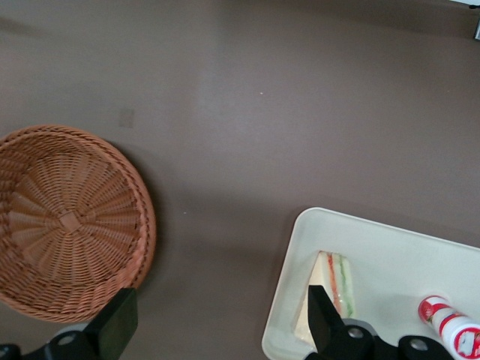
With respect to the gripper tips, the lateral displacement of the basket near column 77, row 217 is 24.9 cm left.
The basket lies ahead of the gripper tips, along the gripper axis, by 29.5 cm.
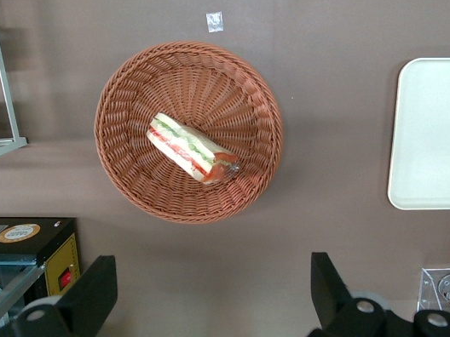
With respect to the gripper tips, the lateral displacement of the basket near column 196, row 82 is 5.0 cm left.
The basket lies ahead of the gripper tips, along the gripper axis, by 39.3 cm.
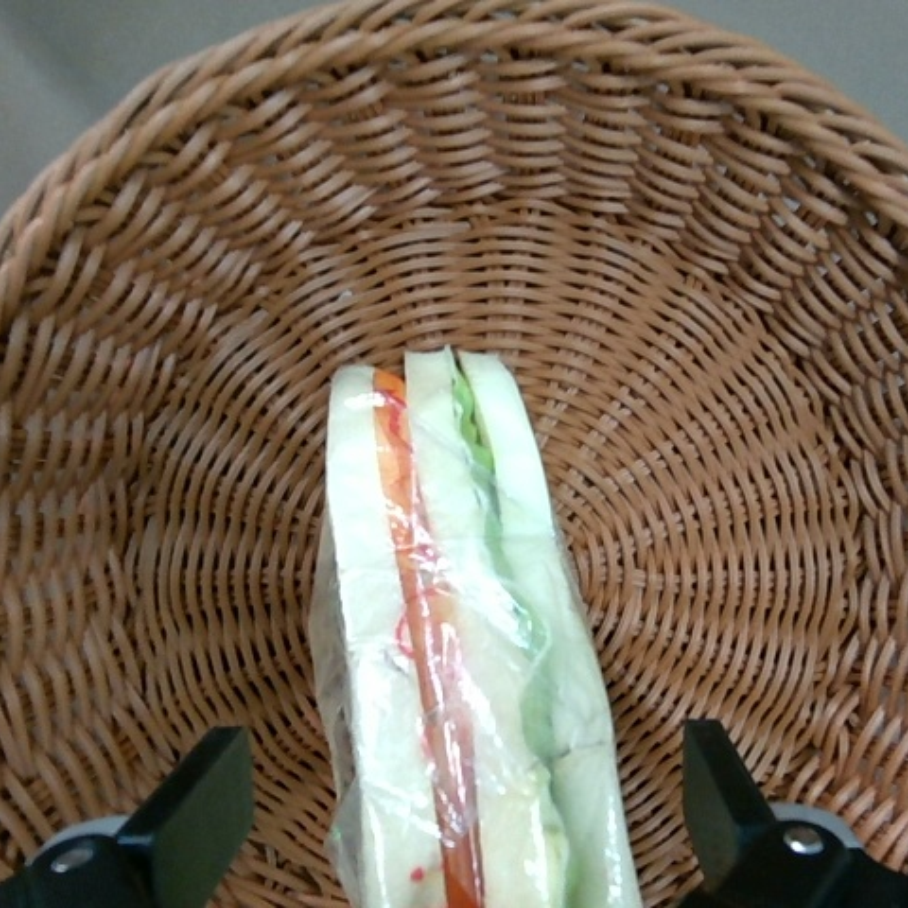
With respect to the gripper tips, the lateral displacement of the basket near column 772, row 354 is 9.0 cm right.
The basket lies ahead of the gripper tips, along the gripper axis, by 7.1 cm.
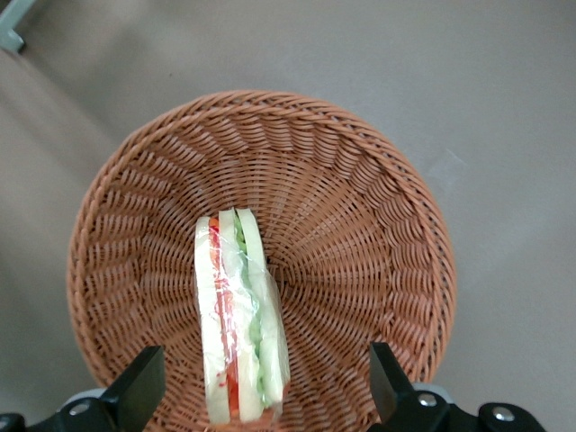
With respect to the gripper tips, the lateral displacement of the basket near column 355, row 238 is 6.7 cm right.
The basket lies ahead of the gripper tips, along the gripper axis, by 13.5 cm.
